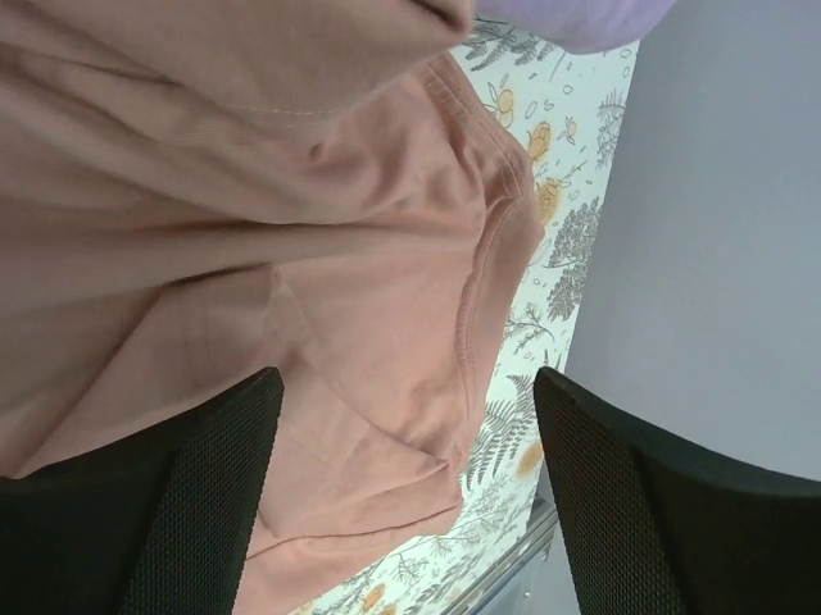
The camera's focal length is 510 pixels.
> If the photo were mistakenly rotated 180 degrees and then flipped top-to-bottom, which side of centre would the pink cloth @ [246, 186] be on, right or left? Format: JSON
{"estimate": "right"}
> Would the part of the pink cloth @ [246, 186] be in the half of this photo touching the neighbouring image if the neighbour went on the left? Format: JSON
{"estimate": "yes"}
